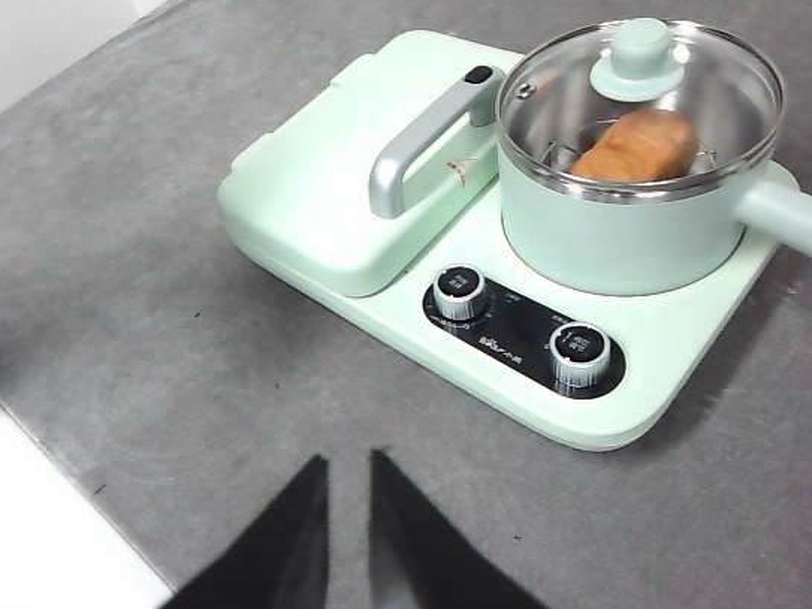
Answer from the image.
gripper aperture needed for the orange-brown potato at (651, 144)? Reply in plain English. Just about 6.1 cm.
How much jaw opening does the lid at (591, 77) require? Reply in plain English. 10.4 cm, roughly.
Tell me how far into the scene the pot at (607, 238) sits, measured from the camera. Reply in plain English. Somewhere near 38.8 cm.
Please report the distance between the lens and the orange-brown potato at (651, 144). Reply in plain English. Somewhere near 38.1 cm.
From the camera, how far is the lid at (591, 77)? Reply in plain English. Somewhere near 39.0 cm.
